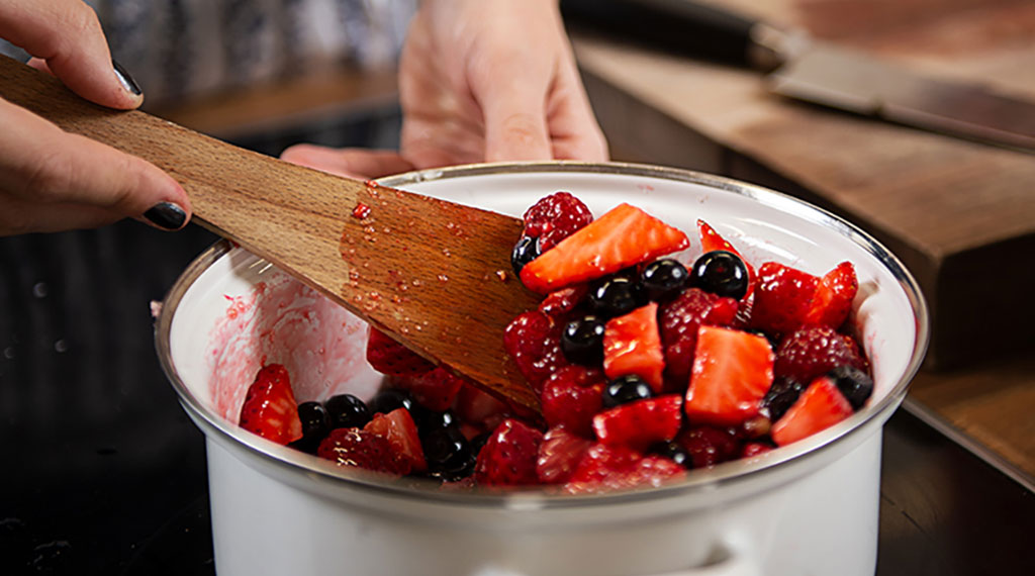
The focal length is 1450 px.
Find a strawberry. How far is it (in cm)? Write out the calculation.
Location: (603, 250)
Edge pixels: (521, 278), (676, 228)
Size in the image = √((676 - 521)² + (278 - 228)²) = 163 px
Real size ≈ 4.2 cm
Distance = focal length · real size / size in the image = 1450 · 4.2 / 163 = 37.4 cm
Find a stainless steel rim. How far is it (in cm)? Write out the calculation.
Location: (538, 497)
Edge pixels: (181, 399), (926, 326)
Size in the image = √((926 - 181)² + (399 - 326)²) = 749 px
Real size ≈ 15.1 cm
Distance = focal length · real size / size in the image = 1450 · 15.1 / 749 = 29.2 cm
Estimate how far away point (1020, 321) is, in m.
0.503
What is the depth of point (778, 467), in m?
0.285
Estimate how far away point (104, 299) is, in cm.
50.1
